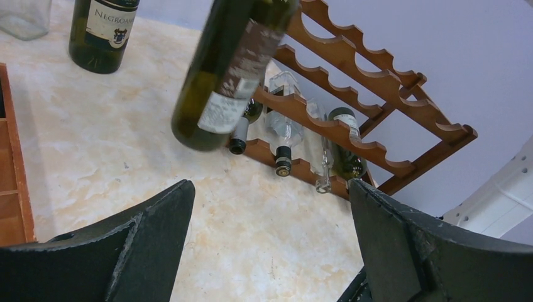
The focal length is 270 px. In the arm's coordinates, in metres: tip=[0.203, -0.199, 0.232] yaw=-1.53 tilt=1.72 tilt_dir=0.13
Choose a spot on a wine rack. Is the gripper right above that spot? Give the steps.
Wine rack: pixel (393, 84)
Going straight down, the gripper lands: below the image
Offset right in the image: about 0.200 m
Offset up in the image: about 0.278 m
Image right, in the arm's axes = (cos(yaw), sin(yaw)) = (cos(-1.53), sin(-1.53)) = (0.041, -0.999)
Image up, in the arm's axes = (-sin(yaw), cos(yaw)) = (0.999, 0.041)
Move = offset right * image right + offset up * image up = 0.200 * (0.041, -0.999) + 0.278 * (0.999, 0.041) = (0.286, -0.188) m
Target = tip + move = (0.203, -0.199) + (0.286, -0.188) = (0.489, -0.387) m
Length of the move = sqrt(0.286^2 + (-0.188)^2) = 0.342 m
Lined up (within 0.02 m)? 0.342 >= 0.02, so no
